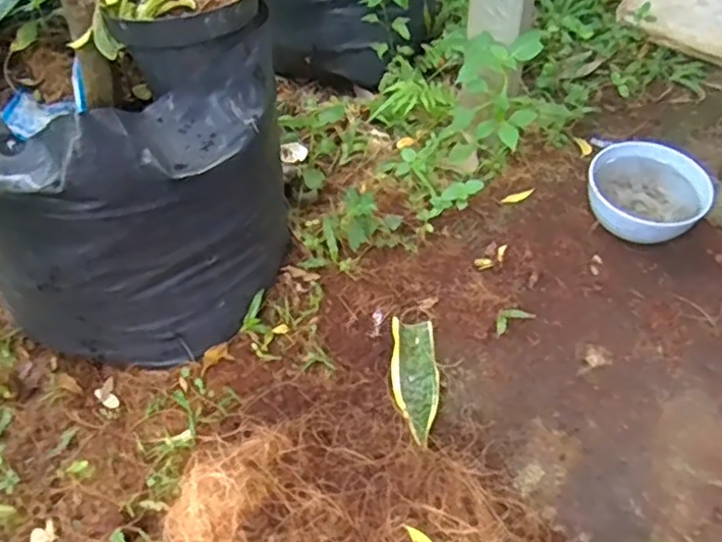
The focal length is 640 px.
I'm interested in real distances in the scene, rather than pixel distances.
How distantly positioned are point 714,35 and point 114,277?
43.30 inches

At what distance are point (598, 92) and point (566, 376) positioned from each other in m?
0.570

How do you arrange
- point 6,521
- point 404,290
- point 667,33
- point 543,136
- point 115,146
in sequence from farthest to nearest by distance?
point 667,33, point 543,136, point 404,290, point 6,521, point 115,146

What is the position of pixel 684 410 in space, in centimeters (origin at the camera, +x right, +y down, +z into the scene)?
(35.3, 15.2, 69.8)

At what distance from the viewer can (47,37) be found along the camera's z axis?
0.727 meters

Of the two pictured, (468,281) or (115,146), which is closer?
(115,146)

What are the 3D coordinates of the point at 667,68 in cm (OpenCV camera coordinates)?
(52.4, -34.6, 109.4)

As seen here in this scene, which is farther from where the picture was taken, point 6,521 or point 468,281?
point 468,281

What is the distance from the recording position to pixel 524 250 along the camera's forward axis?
82.0 cm

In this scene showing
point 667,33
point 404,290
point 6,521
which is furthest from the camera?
point 667,33

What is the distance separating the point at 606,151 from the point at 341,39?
1.440ft

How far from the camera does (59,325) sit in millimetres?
678

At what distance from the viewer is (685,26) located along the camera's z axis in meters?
1.167

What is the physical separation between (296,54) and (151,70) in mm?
470

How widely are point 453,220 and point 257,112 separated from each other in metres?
0.344

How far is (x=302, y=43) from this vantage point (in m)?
1.012

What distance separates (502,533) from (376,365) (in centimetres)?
23.6

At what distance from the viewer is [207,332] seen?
71.3 cm

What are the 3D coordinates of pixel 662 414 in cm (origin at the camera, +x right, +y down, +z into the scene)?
(32.6, 15.5, 69.3)

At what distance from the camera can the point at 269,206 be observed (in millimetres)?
718

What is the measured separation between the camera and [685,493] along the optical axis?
0.641 m

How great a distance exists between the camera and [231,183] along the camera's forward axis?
0.622 meters

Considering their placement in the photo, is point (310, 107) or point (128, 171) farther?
point (310, 107)
